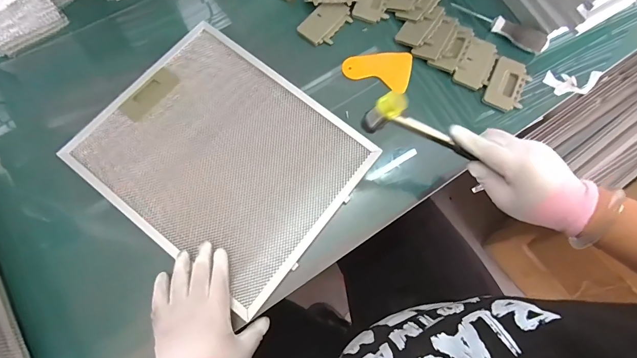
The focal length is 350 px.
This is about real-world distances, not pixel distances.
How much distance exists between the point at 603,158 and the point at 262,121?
2.374ft

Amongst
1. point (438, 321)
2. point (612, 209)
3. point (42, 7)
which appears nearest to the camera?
point (438, 321)

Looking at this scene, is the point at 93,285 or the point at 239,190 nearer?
the point at 239,190

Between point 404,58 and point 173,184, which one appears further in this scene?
point 404,58

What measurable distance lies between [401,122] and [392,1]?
11.21 inches

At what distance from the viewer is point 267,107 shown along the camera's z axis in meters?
0.51

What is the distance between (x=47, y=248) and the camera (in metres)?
0.54

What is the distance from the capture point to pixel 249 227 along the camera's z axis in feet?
1.52

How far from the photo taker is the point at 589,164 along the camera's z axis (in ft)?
2.44

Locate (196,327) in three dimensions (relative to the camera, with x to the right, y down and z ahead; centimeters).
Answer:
(-13.4, 16.3, 38.9)

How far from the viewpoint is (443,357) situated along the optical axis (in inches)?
10.15

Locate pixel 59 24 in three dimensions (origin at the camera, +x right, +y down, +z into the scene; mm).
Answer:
(-391, -233, 547)

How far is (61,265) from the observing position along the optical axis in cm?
55.1

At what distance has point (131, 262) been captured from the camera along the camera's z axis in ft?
2.30

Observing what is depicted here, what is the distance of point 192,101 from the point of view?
0.51 m

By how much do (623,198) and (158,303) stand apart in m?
0.52

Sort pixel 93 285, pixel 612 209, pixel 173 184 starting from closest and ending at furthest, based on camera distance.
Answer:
pixel 612 209, pixel 173 184, pixel 93 285

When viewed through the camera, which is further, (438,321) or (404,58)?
(404,58)

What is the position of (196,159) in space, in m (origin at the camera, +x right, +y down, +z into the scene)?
(-0.163, -0.026, 0.479)

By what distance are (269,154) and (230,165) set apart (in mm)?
54

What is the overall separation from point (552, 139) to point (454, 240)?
338 mm

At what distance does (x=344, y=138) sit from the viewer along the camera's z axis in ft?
1.62

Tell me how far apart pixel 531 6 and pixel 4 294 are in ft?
2.63
